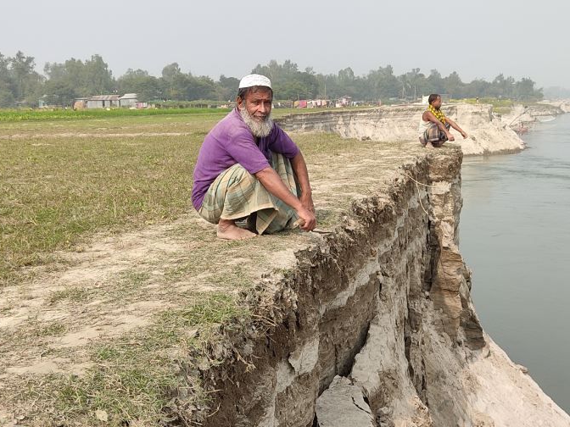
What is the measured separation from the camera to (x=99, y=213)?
7.22m

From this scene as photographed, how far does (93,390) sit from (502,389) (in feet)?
30.6

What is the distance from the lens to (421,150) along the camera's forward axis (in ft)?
43.2

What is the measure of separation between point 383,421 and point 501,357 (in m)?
6.56

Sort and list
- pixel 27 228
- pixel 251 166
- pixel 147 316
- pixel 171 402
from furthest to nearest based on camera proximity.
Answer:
1. pixel 27 228
2. pixel 251 166
3. pixel 147 316
4. pixel 171 402

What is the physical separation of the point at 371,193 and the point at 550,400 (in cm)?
589

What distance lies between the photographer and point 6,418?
9.05 feet

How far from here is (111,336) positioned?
359 cm

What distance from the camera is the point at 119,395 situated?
297 cm

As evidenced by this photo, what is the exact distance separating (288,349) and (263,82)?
2362 millimetres

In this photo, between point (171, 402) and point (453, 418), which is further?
point (453, 418)

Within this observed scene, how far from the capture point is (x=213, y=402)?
3.41 m

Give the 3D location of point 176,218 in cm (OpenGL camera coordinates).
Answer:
(-123, -5, -699)

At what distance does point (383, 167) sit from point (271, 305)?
22.3 ft

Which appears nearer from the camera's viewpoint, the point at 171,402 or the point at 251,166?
the point at 171,402

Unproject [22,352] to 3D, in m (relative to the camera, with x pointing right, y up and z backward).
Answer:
(-1.48, -0.78, -3.45)

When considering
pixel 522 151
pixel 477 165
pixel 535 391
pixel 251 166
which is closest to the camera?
pixel 251 166

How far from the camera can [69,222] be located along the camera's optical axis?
6.71 metres

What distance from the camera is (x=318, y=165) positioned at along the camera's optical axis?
11637 millimetres

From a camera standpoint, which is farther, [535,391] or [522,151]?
[522,151]

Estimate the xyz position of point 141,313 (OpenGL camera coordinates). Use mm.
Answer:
(-923, -646, -3939)

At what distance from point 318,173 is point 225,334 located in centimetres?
692

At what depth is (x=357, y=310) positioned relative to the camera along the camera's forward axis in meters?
6.56
